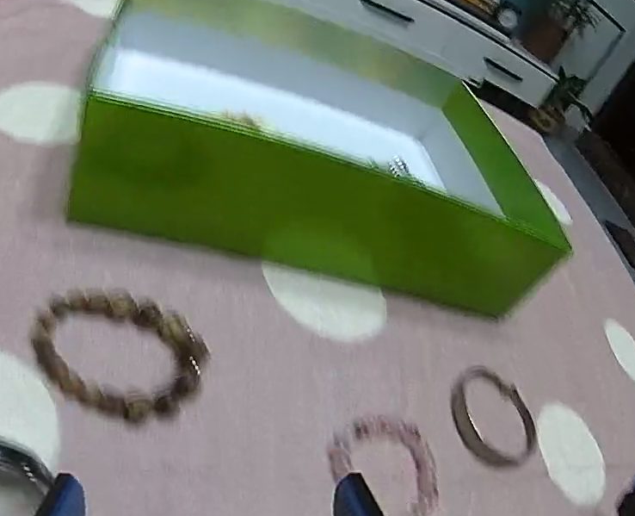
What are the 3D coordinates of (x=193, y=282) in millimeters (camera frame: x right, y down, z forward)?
(-58, 11, 242)

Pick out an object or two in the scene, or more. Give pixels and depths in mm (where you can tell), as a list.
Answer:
- pink bead bracelet (384, 456)
- green box (293, 215): 251 mm
- brown bead bracelet (121, 353)
- silver bangle (496, 415)

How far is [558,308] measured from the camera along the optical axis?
40.3 centimetres

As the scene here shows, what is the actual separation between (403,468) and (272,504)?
70 mm

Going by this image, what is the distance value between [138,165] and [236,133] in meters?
0.04

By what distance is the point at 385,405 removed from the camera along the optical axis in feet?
0.81

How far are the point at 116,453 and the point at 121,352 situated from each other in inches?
1.74

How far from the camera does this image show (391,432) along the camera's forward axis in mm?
236

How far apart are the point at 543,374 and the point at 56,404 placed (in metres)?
0.30

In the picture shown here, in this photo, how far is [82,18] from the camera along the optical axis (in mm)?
387

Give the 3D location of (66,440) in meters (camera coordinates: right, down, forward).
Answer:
(-0.088, 0.064, 0.164)

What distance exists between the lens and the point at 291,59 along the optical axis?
1.312 feet

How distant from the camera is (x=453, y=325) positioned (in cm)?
31.4

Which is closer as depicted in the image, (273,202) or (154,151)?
(154,151)

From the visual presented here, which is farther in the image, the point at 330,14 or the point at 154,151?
the point at 330,14

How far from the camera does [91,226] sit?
0.24 meters

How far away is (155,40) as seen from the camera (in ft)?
1.20

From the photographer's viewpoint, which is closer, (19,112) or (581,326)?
(19,112)
